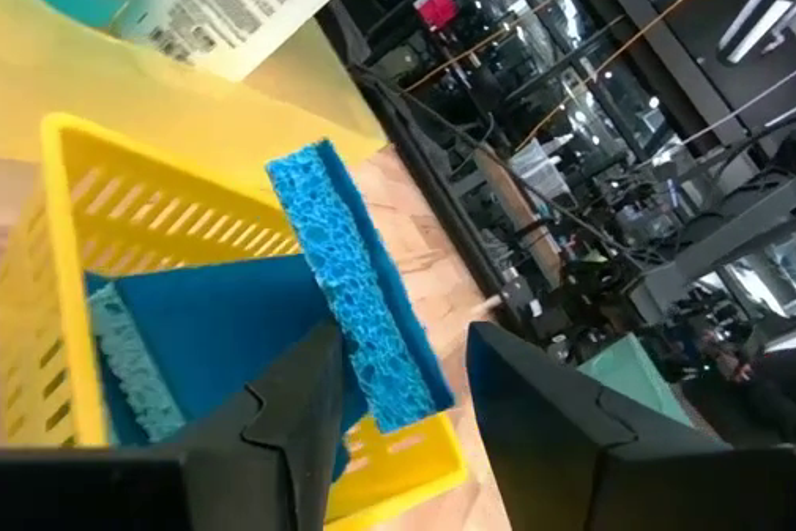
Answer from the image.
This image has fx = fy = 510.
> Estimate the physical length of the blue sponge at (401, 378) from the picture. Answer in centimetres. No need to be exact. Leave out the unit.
6
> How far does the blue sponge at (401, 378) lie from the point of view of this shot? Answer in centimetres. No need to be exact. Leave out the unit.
10
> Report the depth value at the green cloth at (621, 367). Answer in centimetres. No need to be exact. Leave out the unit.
42
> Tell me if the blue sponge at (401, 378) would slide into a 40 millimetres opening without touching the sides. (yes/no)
Yes.
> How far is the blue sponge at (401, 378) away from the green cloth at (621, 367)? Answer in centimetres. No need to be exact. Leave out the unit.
38
